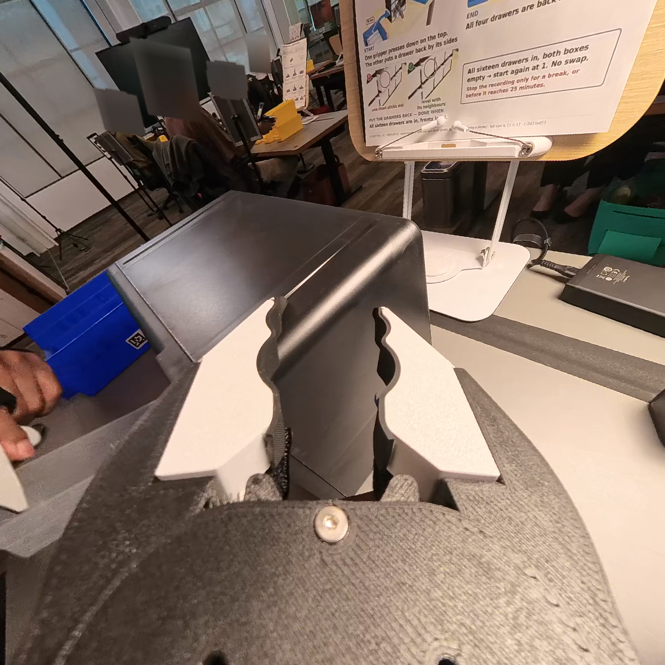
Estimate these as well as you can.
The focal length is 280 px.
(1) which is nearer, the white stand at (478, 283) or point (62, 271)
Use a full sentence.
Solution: Weighing the white stand at (478, 283) against point (62, 271) for camera distance, the nearer is the white stand at (478, 283).
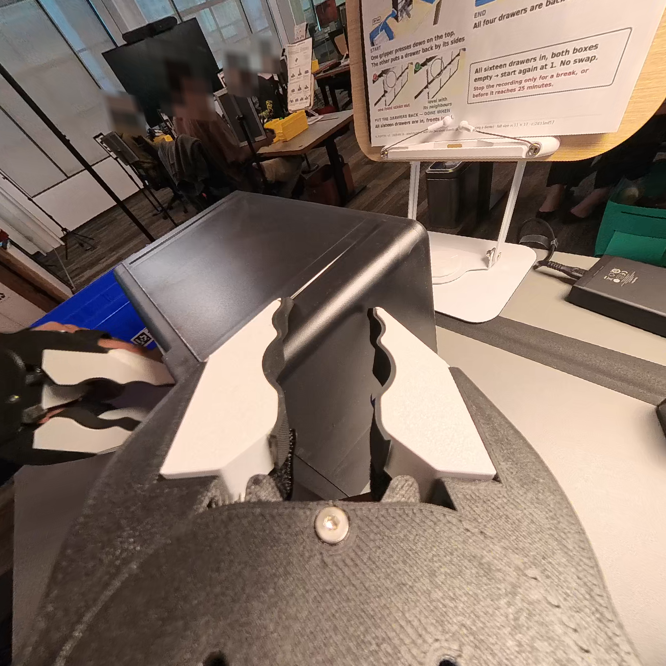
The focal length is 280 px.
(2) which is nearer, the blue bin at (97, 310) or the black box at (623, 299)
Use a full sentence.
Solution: Weighing the blue bin at (97, 310) against the black box at (623, 299) for camera distance, the nearer is the black box.
